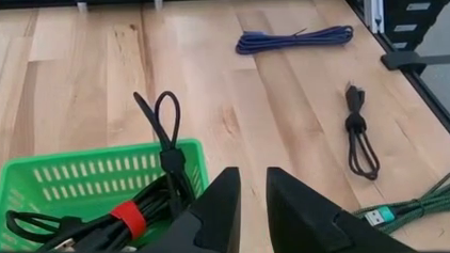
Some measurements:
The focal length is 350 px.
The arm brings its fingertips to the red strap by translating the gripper 8.2 centimeters to the left, 9.4 centimeters down and 12.2 centimeters forward.
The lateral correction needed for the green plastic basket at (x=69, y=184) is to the left.
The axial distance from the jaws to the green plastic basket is 15.7 centimeters.
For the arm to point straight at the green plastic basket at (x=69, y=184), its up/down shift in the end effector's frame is 8.9 centimeters down.
